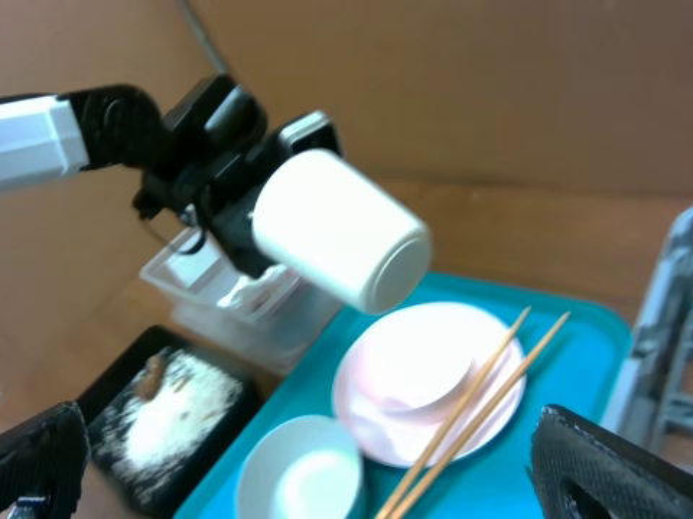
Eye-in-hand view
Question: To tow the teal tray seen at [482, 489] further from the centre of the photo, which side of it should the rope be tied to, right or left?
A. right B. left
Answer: A. right

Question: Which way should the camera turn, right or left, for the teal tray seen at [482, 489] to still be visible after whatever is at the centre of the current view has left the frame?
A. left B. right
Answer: B. right

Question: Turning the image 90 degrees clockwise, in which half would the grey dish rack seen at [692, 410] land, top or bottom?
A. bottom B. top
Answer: A. bottom

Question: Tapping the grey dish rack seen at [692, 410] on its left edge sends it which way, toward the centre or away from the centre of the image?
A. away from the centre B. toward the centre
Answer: A. away from the centre

